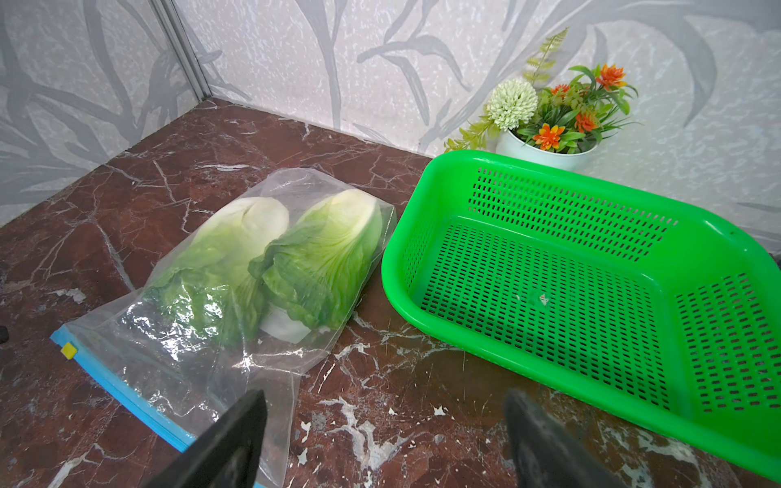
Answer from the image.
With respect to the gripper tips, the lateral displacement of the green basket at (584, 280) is 10.9 in to the right.
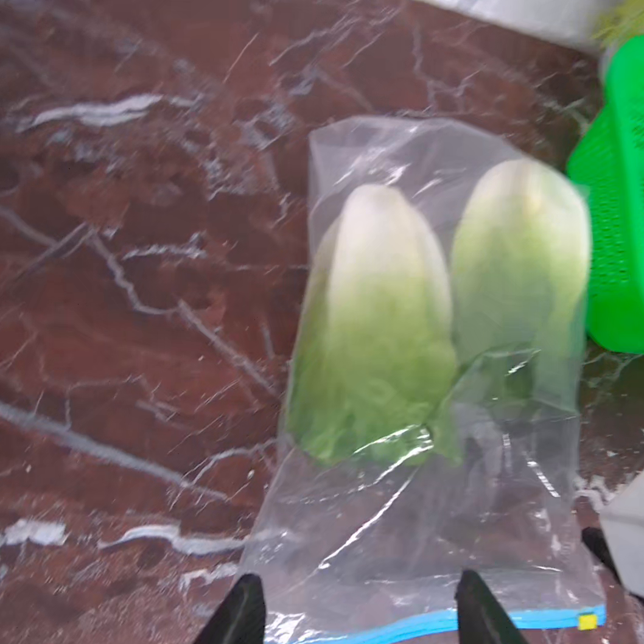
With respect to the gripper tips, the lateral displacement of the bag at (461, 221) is 2.7 in to the right.
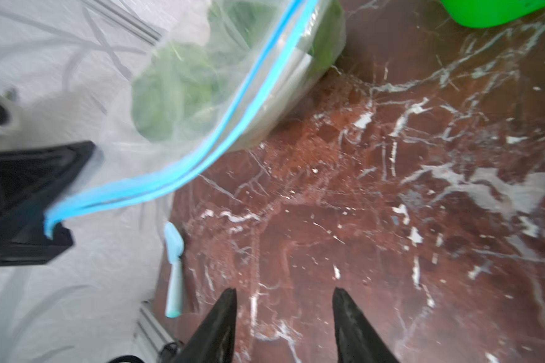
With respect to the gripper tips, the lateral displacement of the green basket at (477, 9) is 5.8 in to the right.
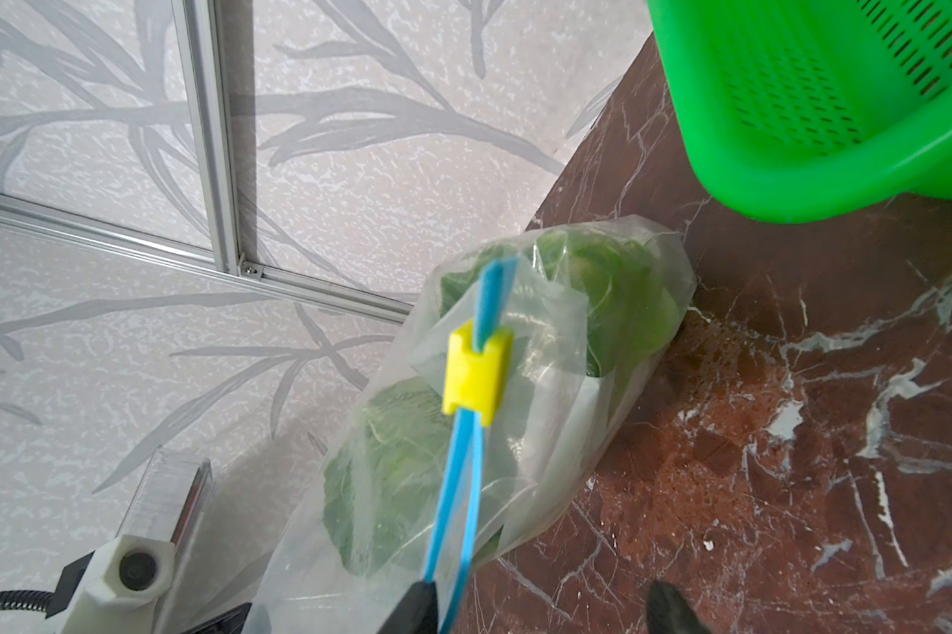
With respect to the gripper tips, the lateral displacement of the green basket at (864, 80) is 6.0 in to the right.
